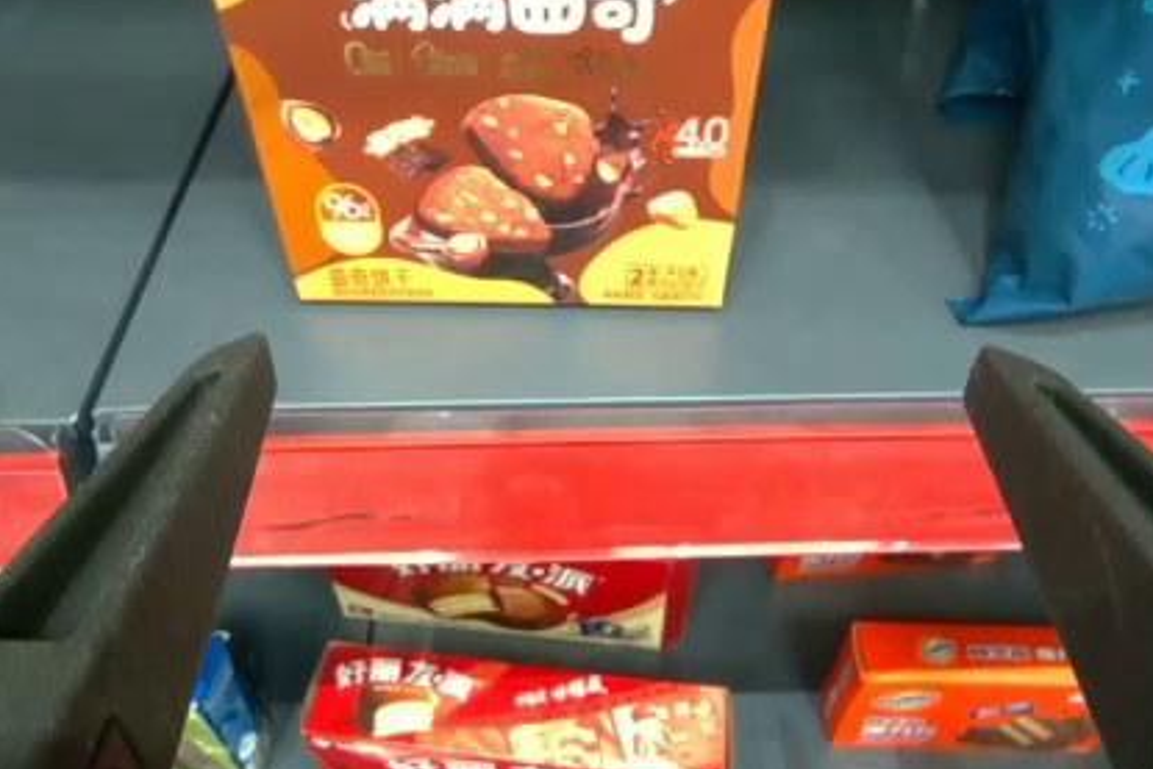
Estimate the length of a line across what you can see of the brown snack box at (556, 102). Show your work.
Real size: about 13.0 cm
Edges: (245, 102), (751, 102)
Size in pixels = 751 - 245 = 506 px
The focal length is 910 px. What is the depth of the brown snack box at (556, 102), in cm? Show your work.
Distance from the camera = focal length * real size / size in pixels = 910 * 13.0 / 506 = 23.4 cm
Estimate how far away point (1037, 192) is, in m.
0.269
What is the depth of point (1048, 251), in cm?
26.5
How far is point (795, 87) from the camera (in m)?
0.378
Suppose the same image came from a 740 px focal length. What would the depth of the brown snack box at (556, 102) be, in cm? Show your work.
Distance from the camera = focal length * real size / size in pixels = 740 * 13.0 / 506 = 19.0 cm
